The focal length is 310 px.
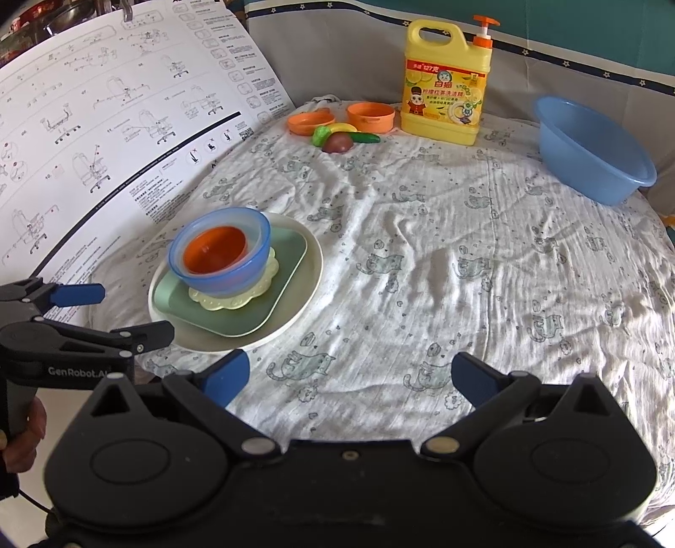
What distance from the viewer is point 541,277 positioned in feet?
1.016

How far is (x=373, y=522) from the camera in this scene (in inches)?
1.49

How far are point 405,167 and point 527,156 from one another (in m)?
0.261

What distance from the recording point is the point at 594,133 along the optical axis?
1.532 feet

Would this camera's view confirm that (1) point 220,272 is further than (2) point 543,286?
No

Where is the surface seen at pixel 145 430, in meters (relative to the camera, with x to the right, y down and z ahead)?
(-0.045, 0.033, 0.052)

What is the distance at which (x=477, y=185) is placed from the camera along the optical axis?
0.428m

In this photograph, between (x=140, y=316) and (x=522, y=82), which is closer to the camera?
(x=140, y=316)

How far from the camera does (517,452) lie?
4.9 centimetres

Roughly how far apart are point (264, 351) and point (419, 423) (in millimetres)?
140

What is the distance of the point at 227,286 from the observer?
0.861ft

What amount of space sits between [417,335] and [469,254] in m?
0.124

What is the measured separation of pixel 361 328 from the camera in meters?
0.275

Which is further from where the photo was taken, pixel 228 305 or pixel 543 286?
pixel 543 286

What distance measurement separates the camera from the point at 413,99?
1.620 ft

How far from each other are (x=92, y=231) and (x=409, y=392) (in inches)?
19.16

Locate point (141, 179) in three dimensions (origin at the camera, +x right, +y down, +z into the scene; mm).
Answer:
(-347, -165, 421)
